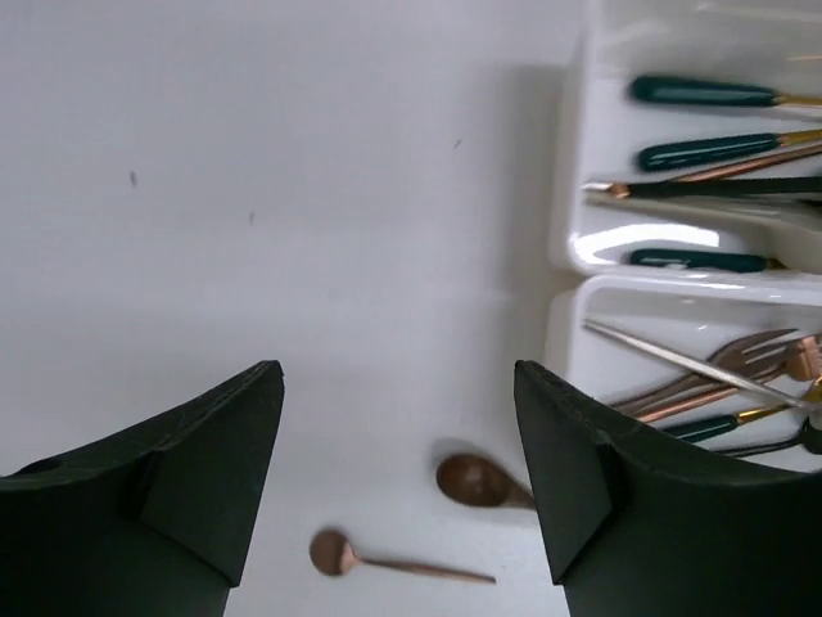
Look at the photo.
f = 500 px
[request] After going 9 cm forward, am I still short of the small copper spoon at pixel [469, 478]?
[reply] No
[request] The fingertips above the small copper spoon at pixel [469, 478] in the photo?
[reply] Yes
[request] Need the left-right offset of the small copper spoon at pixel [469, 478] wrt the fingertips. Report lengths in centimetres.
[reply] Right by 4.1 cm
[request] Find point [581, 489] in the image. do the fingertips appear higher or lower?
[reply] Higher
